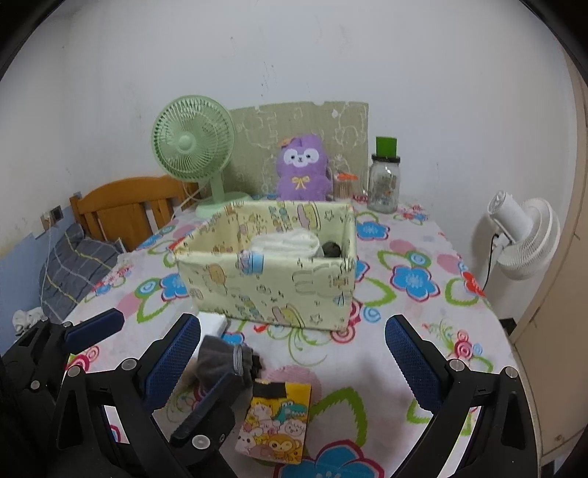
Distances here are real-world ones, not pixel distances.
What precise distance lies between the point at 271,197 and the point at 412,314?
529 millimetres

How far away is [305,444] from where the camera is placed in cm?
13.9

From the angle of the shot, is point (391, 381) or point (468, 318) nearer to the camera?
point (391, 381)

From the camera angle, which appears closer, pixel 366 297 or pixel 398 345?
pixel 398 345

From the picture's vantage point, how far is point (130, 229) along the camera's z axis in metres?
0.84

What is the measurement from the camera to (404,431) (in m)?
0.13

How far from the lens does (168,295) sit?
31.6 centimetres

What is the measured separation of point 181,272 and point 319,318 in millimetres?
164

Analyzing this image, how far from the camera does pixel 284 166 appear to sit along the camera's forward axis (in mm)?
557

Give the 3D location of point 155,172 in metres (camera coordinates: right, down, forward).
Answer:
(-0.520, -0.302, 0.710)

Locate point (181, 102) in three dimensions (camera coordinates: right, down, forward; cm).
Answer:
(-24.8, -33.6, 38.0)

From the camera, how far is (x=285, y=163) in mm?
555

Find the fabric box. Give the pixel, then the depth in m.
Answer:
[272,283], 0.216 m

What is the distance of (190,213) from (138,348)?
47.5cm

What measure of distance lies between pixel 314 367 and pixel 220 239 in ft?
0.71

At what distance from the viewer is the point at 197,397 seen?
17.8 cm

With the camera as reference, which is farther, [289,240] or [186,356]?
[289,240]

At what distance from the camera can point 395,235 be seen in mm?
429
